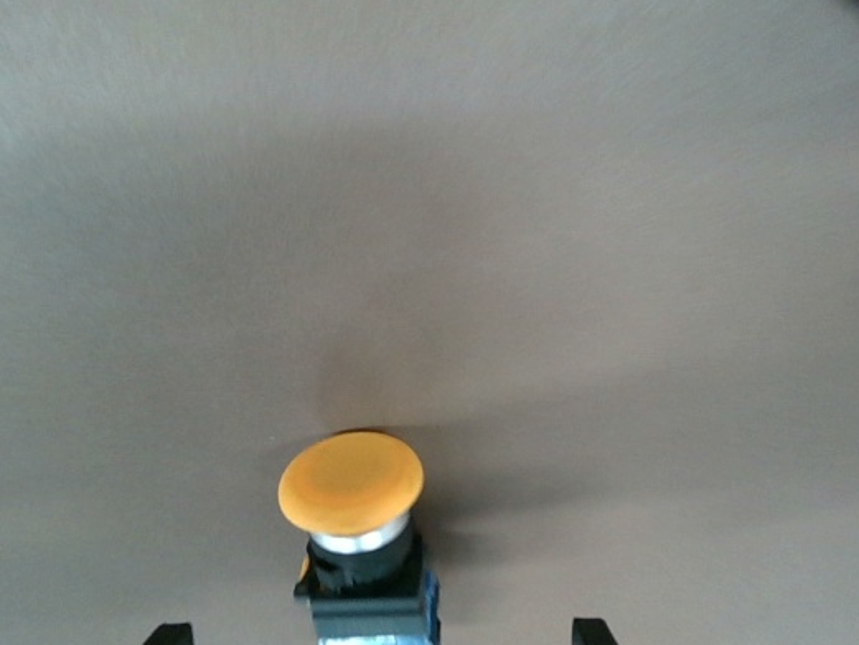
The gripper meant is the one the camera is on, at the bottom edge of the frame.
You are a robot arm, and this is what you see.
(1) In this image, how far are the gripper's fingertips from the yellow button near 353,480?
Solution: about 4.0 cm
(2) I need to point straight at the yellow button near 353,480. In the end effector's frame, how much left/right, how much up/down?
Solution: left: 0.9 cm / up: 3.8 cm
